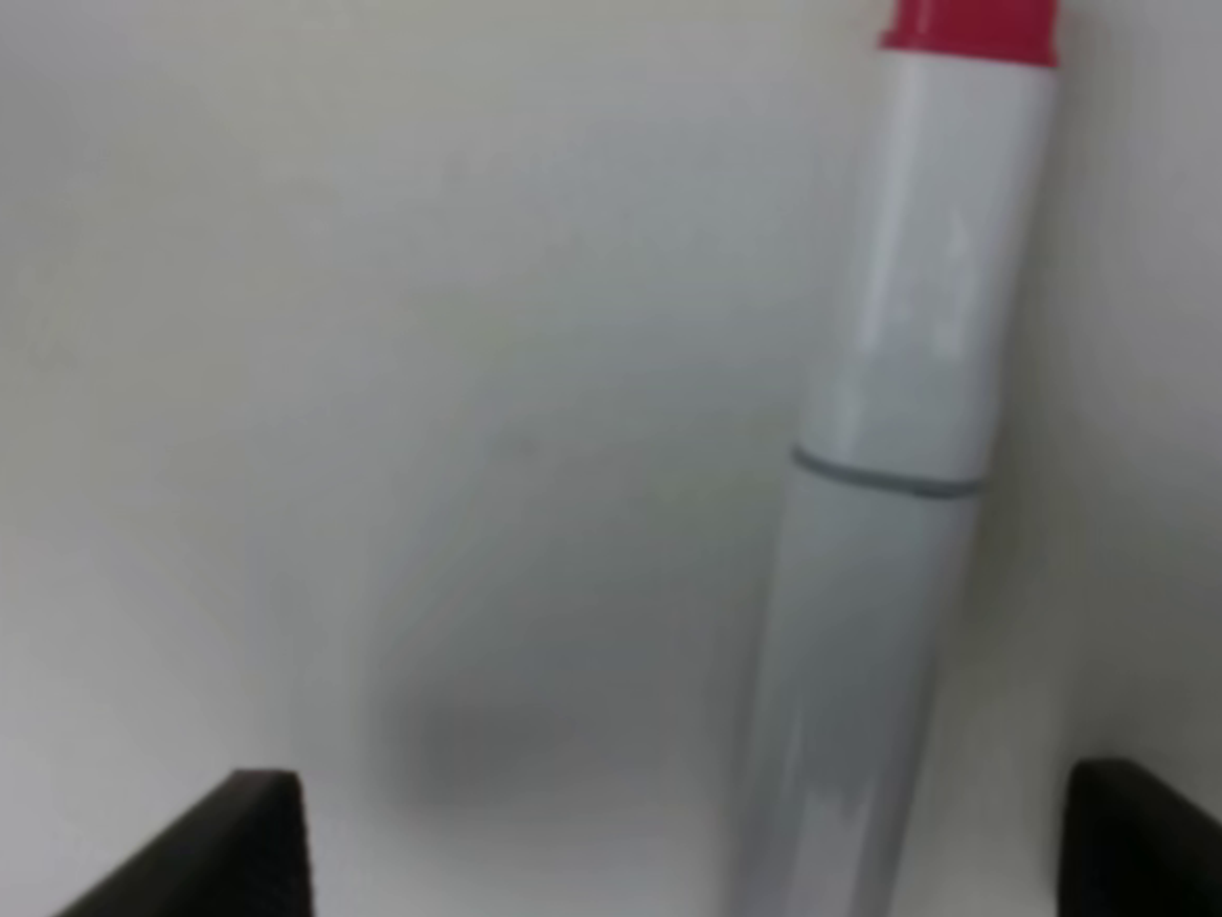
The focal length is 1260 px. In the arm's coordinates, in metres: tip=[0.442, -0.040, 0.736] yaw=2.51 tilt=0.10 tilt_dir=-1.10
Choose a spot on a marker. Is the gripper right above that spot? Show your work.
Marker: at (877, 631)
Going straight down, the gripper lands at: (702, 753)
Gap right in the picture ~ 0.017 m
Gap up in the picture ~ 0.019 m
Picture right, in the arm's axes = (cos(yaw), sin(yaw)) = (cos(2.51), sin(2.51)) = (-0.807, 0.590)
Picture up, in the arm's axes = (-sin(yaw), cos(yaw)) = (-0.590, -0.807)
Move = gap right * picture right + gap up * picture up = 0.017 * (-0.807, 0.590) + 0.019 * (-0.590, -0.807) = (-0.025, -0.005) m
Target = tip + move = (0.442, -0.040) + (-0.025, -0.005) = (0.417, -0.045) m
Length of the move = sqrt((-0.025)**2 + (-0.005)**2) = 0.025 m
Lined up (within 0.02 m)? 0.025 >= 0.02, so no
